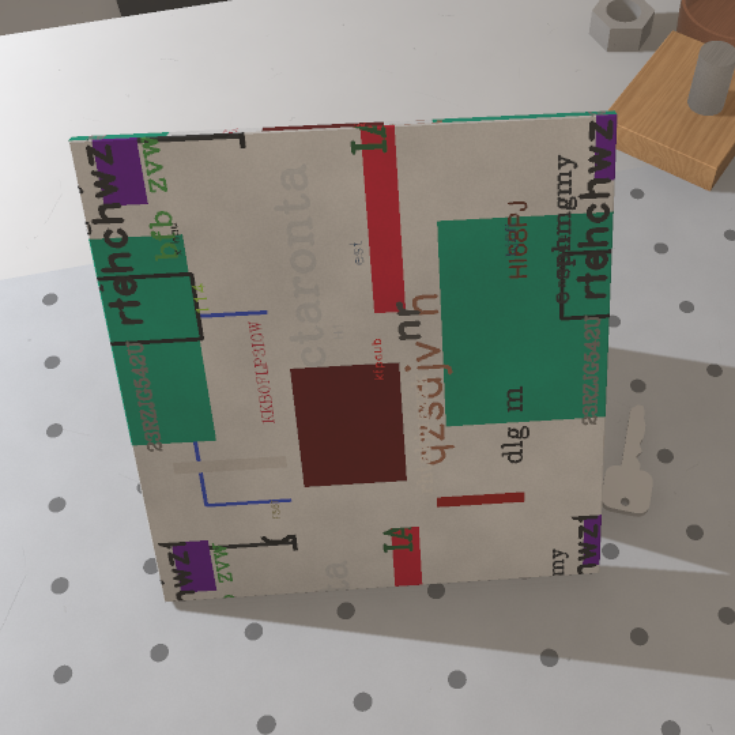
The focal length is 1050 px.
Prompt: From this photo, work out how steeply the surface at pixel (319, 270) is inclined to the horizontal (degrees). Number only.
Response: 61

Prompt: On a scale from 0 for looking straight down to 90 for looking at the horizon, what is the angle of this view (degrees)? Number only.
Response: 33

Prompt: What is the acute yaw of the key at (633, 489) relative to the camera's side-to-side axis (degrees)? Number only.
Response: 74

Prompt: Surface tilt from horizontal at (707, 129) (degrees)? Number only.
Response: 0

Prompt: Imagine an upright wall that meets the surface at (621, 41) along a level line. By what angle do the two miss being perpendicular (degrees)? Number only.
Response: 90

